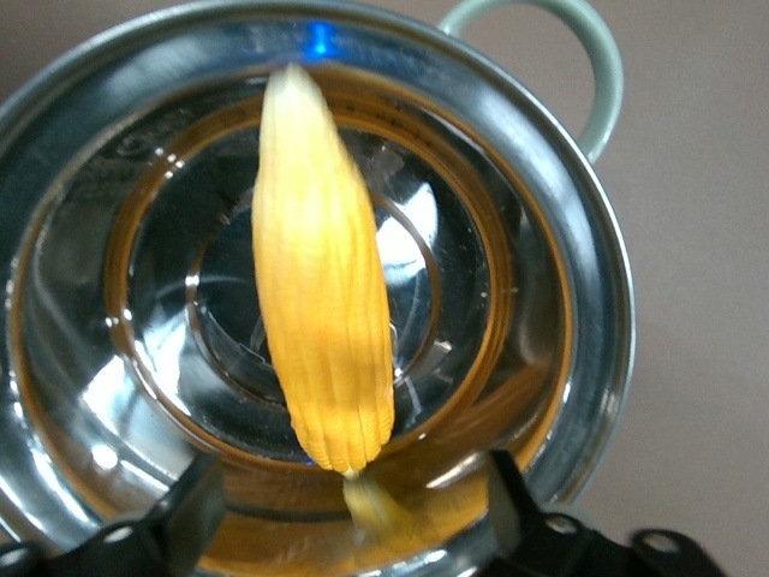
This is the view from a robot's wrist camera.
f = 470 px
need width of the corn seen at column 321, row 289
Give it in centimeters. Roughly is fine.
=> 5 cm
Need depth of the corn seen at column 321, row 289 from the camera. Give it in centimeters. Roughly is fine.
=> 17 cm
